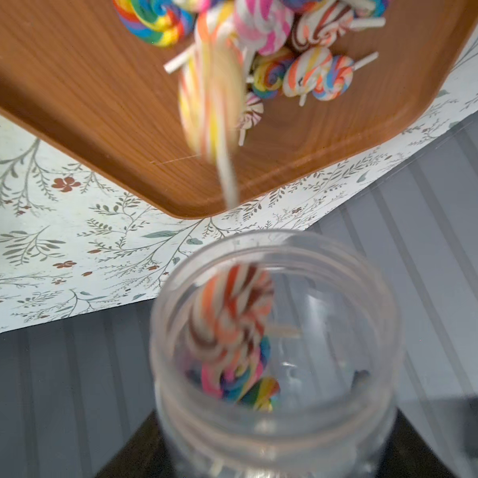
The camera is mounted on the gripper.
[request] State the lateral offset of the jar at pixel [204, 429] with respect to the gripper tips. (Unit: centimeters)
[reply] Left 1.4 cm.
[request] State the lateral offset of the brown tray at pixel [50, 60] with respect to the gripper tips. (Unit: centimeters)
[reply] Left 8.5 cm.
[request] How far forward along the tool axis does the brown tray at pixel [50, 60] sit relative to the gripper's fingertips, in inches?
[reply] About 2.0 in.
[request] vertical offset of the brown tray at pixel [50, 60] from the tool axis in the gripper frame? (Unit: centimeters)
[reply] Up 9.7 cm.
